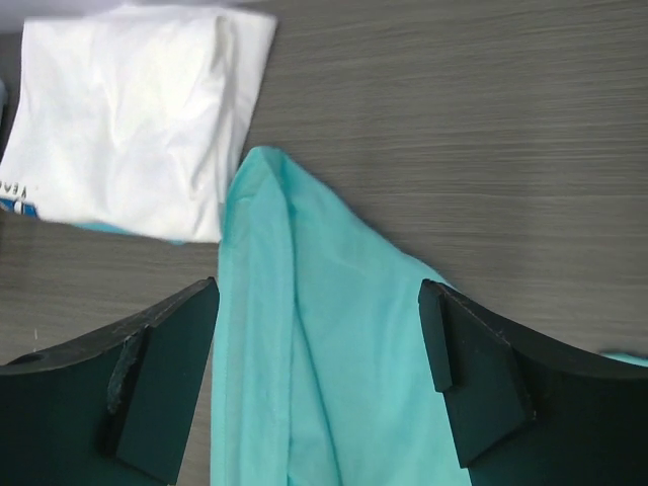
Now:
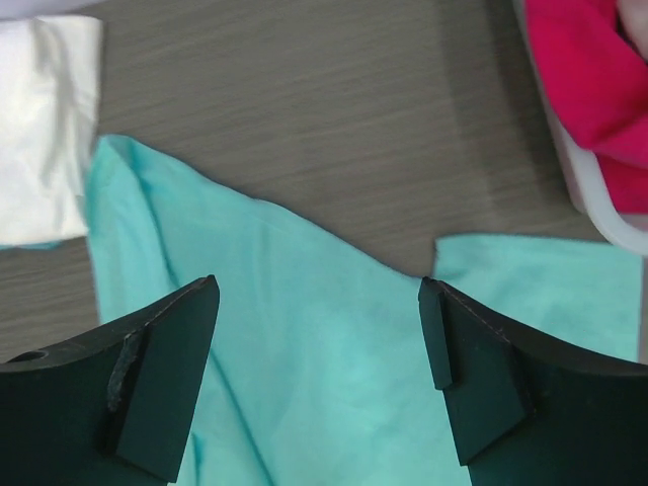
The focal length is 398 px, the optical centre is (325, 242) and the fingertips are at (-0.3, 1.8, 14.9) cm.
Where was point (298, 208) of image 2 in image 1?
[448, 273]
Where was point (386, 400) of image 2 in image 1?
out of view
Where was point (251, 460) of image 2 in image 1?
out of view
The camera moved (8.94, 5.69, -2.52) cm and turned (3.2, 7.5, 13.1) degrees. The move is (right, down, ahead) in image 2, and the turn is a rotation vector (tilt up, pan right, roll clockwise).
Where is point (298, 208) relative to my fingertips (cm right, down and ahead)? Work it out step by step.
Same point in image 1: (448, 273)
Lens distortion: small
Without the rotation = (448, 273) rotated by (-3.2, -7.5, -13.1) degrees = (400, 272)
Disparity in x = 400 - 298 = 102 px
Pixels from centre = 400 - 325 = 75 px
Depth = (focal length * move right - pixels from centre * move ahead) / disparity = (398 * 8.94 - 75 * (-2.52)) / 102 = (3558.12 - (-189)) / 102 = 3747.12 / 102 = 36.7 cm
Right of the camera = (x - centre x) * depth / focal length = (298 - 325) * 36.7 / 398 = -2.5 cm
Down from the camera = (y - centre y) * depth / focal length = (208 - 242) * 36.7 / 398 = -3.1 cm
Offset = (right, down, depth) - fingertips = (-2.5, -3.1, 36.7) - (-0.3, 1.8, 14.9) = (-2.2, -4.9, 21.8) cm
Would closing now pinch that exact spot? no
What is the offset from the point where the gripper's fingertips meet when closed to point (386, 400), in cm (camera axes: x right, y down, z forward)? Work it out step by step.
Same point in image 1: out of view, so can't triangulate
Depth ≈ 33.8 cm
Right of the camera = (x - centre x) * depth / focal length = (386 - 325) * 33.8 / 398 = 5.2 cm
Down from the camera = (y - centre y) * depth / focal length = (400 - 242) * 33.8 / 398 = 13.4 cm
Offset = (right, down, depth) - fingertips = (5.2, 13.4, 33.8) - (-0.3, 1.8, 14.9) = (5.5, 11.6, 18.9) cm
Would closing now pinch that exact spot? no
